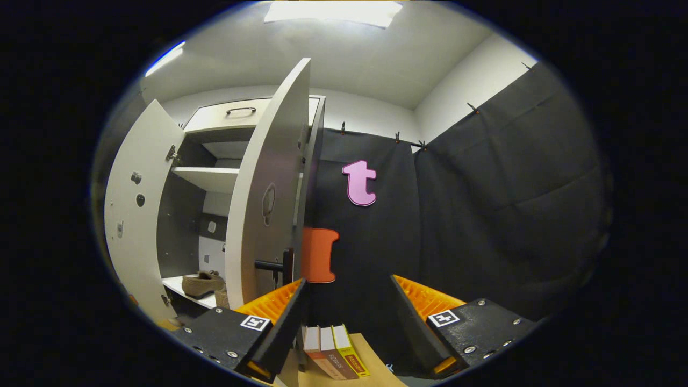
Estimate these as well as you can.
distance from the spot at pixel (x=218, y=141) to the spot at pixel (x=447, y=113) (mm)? Estimated: 1758 mm.
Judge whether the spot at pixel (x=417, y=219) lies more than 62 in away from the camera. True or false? False.
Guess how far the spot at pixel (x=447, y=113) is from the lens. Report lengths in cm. The spot at pixel (x=447, y=113) sits about 121.1 cm away.
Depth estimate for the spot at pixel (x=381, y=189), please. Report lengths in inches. I'd estimate 36.4 in.
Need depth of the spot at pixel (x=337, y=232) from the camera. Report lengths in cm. Approximately 82.1 cm.
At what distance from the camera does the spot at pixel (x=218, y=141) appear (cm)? Roughly 47.5 cm from the viewpoint.
